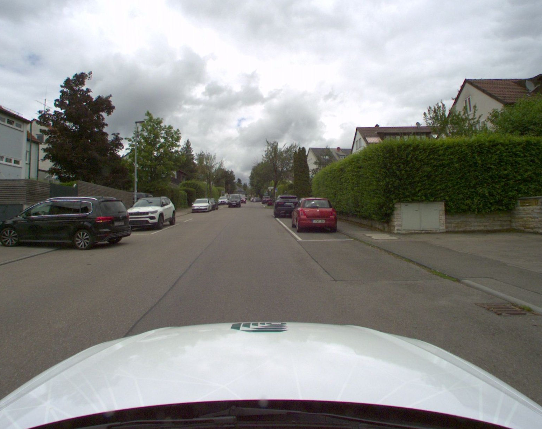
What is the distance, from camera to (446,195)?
1382 cm

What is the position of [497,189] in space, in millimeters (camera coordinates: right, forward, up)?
(8864, 13838, 994)

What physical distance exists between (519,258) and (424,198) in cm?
557

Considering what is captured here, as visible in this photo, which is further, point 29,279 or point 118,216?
point 118,216

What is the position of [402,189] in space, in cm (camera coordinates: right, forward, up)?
(513, 1358, 97)

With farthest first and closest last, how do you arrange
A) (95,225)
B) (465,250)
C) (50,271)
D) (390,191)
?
(390,191), (95,225), (465,250), (50,271)

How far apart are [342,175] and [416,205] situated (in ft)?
18.6

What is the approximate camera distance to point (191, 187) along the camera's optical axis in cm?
4866

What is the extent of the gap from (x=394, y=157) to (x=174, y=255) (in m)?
9.34

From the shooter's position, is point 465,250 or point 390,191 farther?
point 390,191

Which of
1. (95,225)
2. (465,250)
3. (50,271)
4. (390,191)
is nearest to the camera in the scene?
(50,271)

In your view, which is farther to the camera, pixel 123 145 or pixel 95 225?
pixel 123 145

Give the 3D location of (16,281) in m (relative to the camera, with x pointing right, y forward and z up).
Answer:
(-5.06, 6.54, -1.29)

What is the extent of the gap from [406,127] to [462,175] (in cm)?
4307

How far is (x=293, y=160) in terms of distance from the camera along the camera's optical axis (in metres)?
42.8

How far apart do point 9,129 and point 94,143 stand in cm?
776

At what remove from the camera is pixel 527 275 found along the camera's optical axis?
21.7 feet

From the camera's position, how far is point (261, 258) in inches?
333

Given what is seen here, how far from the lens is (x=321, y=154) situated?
43715mm

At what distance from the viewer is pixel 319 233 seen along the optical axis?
14.2 metres

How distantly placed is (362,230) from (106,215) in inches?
387

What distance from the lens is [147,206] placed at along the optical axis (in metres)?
16.6

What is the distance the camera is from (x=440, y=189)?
45.2 feet
